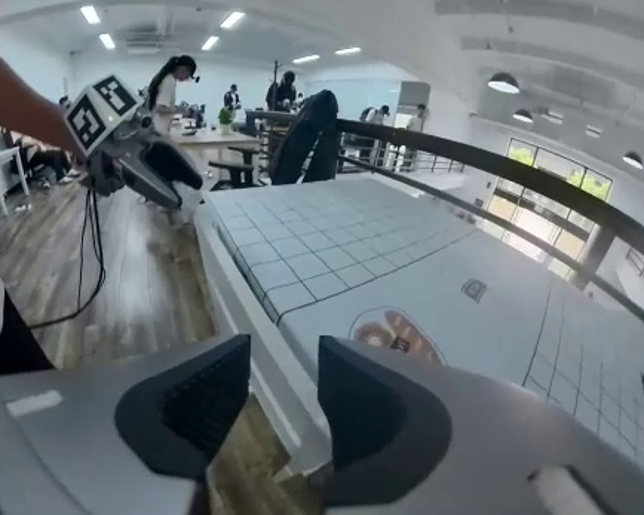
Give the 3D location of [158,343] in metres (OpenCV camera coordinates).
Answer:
(-0.786, 0.450, 0.907)

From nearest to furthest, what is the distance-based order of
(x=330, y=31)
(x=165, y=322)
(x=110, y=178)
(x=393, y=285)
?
(x=110, y=178)
(x=393, y=285)
(x=165, y=322)
(x=330, y=31)

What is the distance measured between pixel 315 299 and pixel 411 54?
176.05 inches

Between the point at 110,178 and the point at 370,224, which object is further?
the point at 370,224

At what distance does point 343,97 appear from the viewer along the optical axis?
13.836 feet

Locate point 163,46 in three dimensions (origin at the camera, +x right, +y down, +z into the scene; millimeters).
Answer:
(-3335, -4606, 2875)

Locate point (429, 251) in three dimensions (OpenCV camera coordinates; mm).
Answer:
(272, -11, 554)

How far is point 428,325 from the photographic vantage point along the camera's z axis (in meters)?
0.349

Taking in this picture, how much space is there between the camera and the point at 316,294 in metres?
0.366

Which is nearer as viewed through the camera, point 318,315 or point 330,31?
point 318,315

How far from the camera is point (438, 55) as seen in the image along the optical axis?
3010mm

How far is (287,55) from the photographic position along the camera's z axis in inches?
147.11

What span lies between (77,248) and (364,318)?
7.193ft

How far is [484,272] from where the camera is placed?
0.516m

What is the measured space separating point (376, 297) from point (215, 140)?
193.0 centimetres

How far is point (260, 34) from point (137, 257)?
5073 mm

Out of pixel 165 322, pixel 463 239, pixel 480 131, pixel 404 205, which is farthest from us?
pixel 480 131

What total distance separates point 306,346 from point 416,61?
463.5cm

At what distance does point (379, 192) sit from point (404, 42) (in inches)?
146.29

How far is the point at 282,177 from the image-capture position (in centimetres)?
120.5

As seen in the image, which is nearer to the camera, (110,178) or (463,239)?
(110,178)

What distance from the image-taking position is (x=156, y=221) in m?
1.755

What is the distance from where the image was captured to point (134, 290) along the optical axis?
3.630ft
